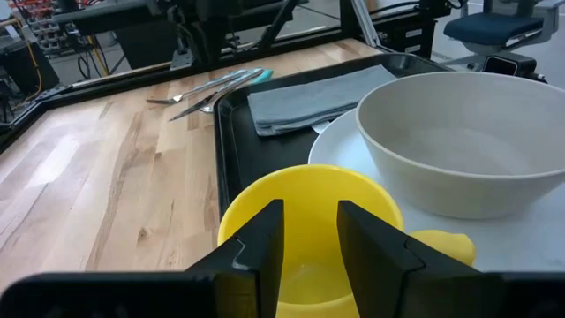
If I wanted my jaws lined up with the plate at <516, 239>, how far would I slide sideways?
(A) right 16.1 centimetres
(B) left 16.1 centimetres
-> A
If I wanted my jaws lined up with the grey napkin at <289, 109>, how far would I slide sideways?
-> Left 0.6 centimetres.
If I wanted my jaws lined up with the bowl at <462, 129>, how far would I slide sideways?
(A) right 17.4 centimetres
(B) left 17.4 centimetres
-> A
